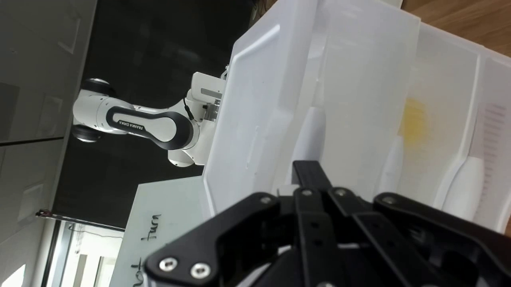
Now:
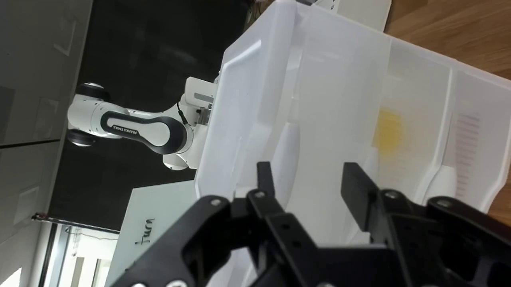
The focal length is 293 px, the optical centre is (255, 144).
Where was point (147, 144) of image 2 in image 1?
[153, 139]
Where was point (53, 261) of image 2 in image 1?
[57, 258]
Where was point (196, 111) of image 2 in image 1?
[203, 106]
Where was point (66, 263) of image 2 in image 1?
[70, 260]
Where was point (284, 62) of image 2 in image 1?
[306, 45]
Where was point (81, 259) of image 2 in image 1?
[84, 256]
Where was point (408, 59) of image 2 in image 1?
[435, 45]
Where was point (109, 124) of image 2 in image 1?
[115, 119]
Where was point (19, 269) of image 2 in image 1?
[23, 266]
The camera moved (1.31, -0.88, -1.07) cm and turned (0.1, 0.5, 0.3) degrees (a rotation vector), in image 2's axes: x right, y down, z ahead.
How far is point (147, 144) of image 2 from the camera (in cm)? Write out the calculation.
Match in image 1: (153, 139)
Lens distortion: small
With the camera's turn undone = (153, 139) rotated by (-0.1, -0.5, -0.3) degrees = (150, 140)
Parallax in y = 140 - 144 = -4 px, too small to triangulate
Estimated depth ≈ 79.6 cm
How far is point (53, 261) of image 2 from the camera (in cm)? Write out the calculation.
Match in image 1: (57, 258)
Lens distortion: small
With the camera's turn undone = (57, 258) rotated by (-0.1, -0.5, -0.3) degrees = (54, 260)
Parallax in x = 54 - 53 = 1 px, too small to triangulate
Estimated depth ≈ 418.3 cm
